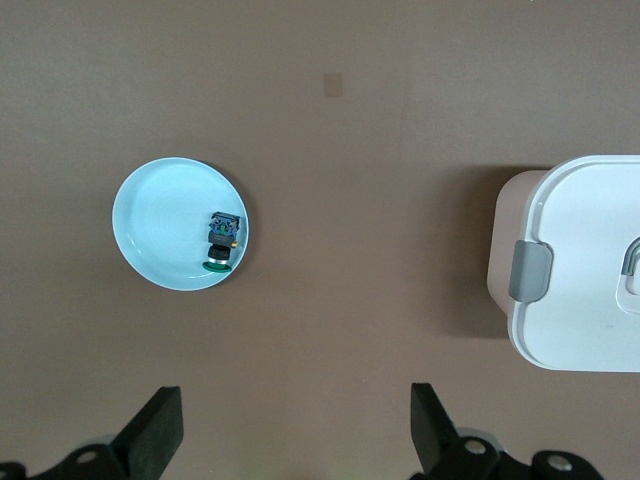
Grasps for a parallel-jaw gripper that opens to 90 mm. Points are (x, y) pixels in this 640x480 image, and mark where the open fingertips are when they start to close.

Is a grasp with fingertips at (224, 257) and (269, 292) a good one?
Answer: No

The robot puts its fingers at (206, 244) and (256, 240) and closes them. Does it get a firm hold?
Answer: Yes

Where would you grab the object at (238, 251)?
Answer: [[201, 253], [222, 286]]

